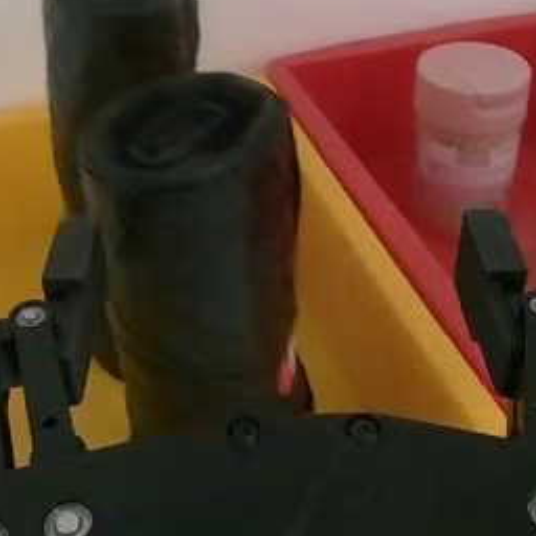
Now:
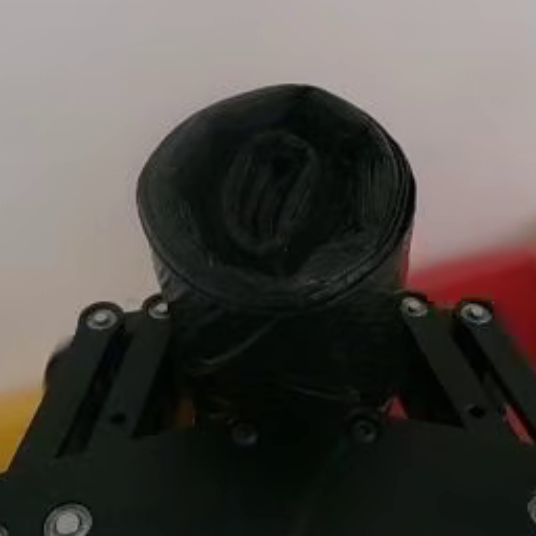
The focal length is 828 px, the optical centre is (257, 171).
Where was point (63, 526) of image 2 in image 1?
on the gripper
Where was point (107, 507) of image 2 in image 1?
on the gripper
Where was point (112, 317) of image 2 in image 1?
on the gripper
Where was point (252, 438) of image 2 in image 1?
on the gripper
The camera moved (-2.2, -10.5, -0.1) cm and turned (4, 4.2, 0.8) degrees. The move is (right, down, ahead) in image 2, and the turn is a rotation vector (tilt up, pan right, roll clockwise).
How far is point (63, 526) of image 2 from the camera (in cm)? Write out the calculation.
Match in image 1: it moves with the camera, so can't triangulate
Depth ~ 10.5 cm
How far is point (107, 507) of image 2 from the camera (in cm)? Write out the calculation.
Match in image 1: it moves with the camera, so can't triangulate
Depth ~ 10.7 cm
